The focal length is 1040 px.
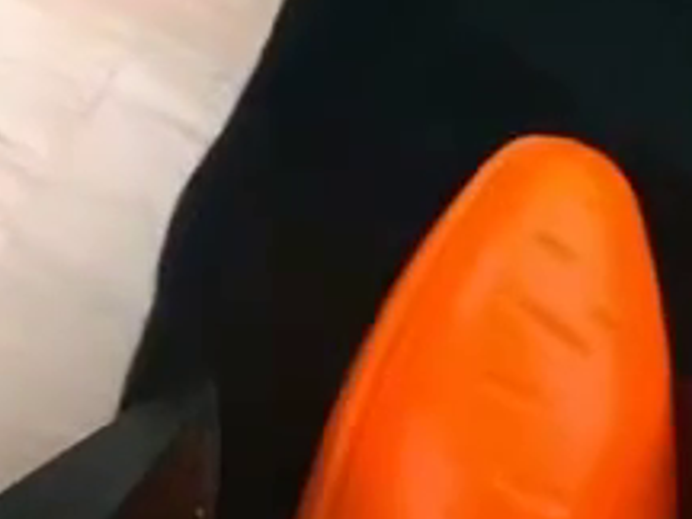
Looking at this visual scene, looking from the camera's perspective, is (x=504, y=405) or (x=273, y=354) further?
(x=273, y=354)

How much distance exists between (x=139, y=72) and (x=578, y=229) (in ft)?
0.213

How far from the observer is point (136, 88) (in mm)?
135

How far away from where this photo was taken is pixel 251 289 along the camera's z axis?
4.80 inches

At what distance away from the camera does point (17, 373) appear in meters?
0.135

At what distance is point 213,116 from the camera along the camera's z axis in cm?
13.4

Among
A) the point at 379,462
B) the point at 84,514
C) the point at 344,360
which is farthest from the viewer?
the point at 344,360

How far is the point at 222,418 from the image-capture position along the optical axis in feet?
0.395

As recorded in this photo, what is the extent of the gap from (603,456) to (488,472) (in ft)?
0.035

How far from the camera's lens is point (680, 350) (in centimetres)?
11.6

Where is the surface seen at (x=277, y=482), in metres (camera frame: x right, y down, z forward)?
(-0.008, 0.025, 0.118)

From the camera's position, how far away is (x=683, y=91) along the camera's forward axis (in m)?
0.118

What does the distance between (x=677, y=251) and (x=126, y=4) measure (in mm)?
76

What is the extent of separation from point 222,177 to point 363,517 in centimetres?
5.1

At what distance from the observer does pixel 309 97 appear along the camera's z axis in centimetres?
12.3

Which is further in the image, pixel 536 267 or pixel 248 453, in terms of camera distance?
pixel 248 453

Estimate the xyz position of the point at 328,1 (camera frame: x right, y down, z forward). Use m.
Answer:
(-0.002, -0.031, 0.124)

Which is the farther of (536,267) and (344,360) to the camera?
(344,360)

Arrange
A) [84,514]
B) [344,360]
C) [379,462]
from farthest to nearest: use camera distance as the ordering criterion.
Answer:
[344,360]
[379,462]
[84,514]

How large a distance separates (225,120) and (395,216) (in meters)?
0.027

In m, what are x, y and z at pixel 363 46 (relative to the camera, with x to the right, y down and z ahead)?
(0.002, -0.025, 0.122)

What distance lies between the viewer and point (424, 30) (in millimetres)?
122
